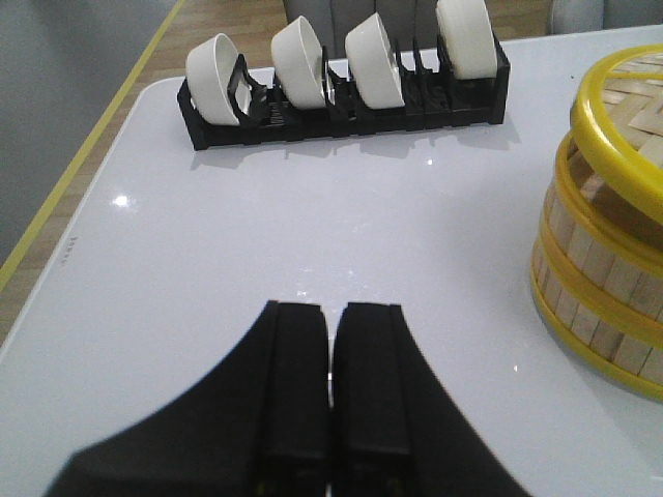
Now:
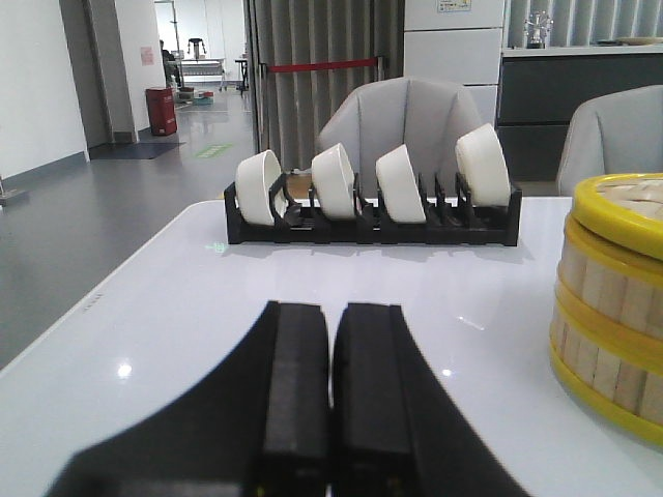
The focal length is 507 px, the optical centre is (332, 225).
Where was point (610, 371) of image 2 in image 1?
[588, 323]
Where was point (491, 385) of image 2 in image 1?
[473, 323]
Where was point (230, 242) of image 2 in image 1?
[196, 149]
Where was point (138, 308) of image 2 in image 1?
[115, 253]
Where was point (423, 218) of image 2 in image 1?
[401, 103]
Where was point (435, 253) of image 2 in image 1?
[416, 142]
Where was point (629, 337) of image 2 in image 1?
[610, 303]
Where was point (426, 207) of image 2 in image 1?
[404, 82]
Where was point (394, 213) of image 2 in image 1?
[369, 101]
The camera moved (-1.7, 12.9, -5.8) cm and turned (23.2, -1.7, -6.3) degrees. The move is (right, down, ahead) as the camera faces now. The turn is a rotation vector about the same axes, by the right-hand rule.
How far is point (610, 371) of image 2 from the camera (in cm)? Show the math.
In image 1: (588, 323)
Lens distortion: small
Corrected for the turn = (588, 323) rotated by (-23.2, 1.7, 6.3) degrees = (634, 611)
Parallax in y = 611 - 371 = 240 px
Pixels from centre = 611 - 225 = 386 px
Depth = (focal length × move down - pixels from centre × move ahead) / parallax = (507 × 12.9 - 386 × (-5.8)) / 240 = (6540.3 - (-2238.8)) / 240 = 8779.1 / 240 = 36.6 cm
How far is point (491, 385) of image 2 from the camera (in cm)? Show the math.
In image 1: (473, 323)
Lens distortion: small
Corrected for the turn = (473, 323) rotated by (-23.2, 1.7, 6.3) degrees = (492, 591)
Parallax in y = 591 - 385 = 206 px
Pixels from centre = 591 - 225 = 366 px
Depth = (focal length × move down - pixels from centre × move ahead) / parallax = (507 × 12.9 - 366 × (-5.8)) / 206 = (6540.3 - (-2122.8)) / 206 = 8663.1 / 206 = 42.1 cm
